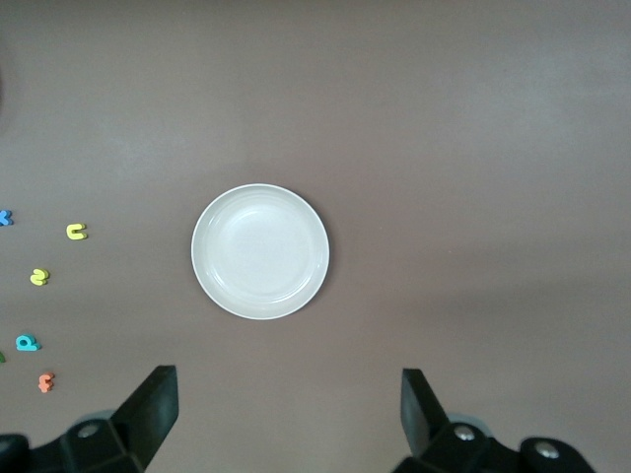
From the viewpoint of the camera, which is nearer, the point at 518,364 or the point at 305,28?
the point at 305,28

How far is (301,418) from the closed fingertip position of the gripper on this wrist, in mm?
505

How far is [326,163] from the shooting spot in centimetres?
55.2

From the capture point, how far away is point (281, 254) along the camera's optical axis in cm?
56.8

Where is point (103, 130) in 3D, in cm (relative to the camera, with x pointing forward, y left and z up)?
(55.3, 31.4, 15.7)

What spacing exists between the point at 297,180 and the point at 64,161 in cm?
34.7

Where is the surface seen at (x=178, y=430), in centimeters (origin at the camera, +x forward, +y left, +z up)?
(62.1, 22.8, -31.6)

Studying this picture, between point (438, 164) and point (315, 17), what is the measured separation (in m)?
0.268

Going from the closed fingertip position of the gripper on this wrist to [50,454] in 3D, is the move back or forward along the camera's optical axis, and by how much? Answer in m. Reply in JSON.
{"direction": "back", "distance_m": 0.061}

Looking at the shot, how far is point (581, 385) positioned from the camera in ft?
1.942

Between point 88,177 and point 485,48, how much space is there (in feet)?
1.973

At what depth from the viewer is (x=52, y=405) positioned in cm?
62.0

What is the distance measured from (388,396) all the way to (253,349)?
0.743ft

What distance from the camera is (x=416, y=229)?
1.848 ft

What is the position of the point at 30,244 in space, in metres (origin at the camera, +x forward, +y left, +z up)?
(0.581, 0.443, -0.011)

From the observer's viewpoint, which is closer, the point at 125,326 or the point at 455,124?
the point at 455,124

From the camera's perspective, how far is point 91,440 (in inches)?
3.98

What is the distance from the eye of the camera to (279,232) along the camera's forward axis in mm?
563

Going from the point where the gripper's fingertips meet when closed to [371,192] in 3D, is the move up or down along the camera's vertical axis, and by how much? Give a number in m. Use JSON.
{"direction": "up", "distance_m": 0.126}

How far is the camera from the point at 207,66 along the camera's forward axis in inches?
21.14

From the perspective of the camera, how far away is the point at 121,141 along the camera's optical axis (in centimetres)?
55.5

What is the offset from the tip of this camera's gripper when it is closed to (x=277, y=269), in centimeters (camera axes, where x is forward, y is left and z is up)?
(40.7, 5.0, 1.3)

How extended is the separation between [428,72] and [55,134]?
547 mm

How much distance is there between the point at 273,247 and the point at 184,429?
0.340 metres

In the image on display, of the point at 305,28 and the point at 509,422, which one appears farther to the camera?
the point at 509,422
